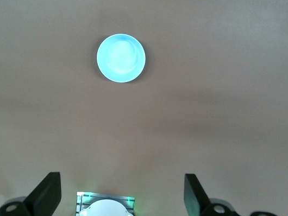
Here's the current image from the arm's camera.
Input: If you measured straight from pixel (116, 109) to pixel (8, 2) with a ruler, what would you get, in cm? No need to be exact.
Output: 38
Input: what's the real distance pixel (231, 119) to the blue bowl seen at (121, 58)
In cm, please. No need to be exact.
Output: 37
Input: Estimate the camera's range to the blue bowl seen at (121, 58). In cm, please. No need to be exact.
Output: 56
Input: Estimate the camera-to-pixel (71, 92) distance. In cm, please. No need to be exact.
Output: 58
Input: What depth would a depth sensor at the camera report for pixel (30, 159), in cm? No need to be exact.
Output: 65
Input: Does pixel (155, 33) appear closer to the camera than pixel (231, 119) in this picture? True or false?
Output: true
